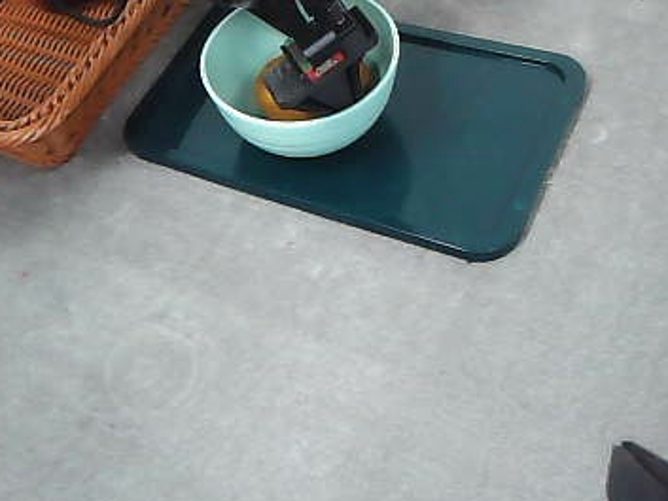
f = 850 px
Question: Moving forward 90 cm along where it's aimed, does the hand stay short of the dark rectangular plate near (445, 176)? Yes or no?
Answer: no

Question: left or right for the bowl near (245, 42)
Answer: left

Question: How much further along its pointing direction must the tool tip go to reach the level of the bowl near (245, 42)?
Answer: approx. 435 mm

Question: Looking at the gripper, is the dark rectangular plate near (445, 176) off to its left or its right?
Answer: right

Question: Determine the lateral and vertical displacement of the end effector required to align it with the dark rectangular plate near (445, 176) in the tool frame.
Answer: 89 mm right / 60 mm down

